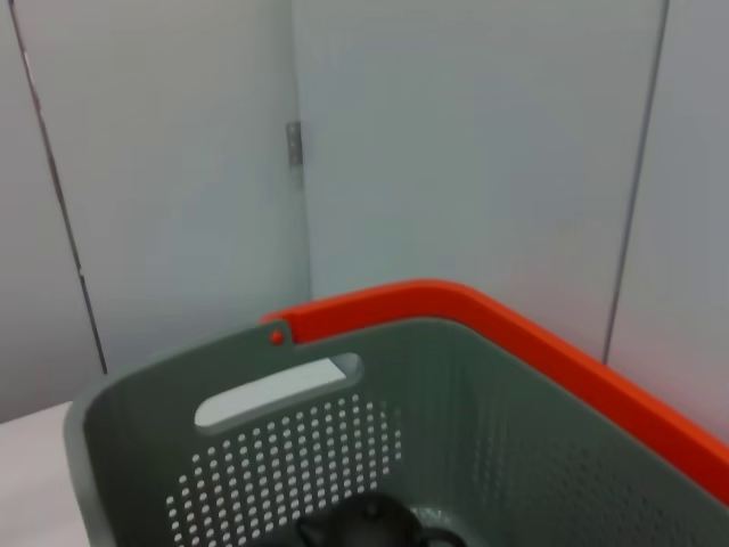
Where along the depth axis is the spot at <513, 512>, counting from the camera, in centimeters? It's about 46.1 centimeters away.
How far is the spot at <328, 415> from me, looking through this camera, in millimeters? Roughly 463 millimeters from the viewpoint.
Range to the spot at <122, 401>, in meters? It's 0.372 meters away.
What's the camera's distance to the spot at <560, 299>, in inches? The depth is 16.5 inches.
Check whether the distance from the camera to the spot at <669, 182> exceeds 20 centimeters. yep
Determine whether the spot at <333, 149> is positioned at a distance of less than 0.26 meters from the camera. nope
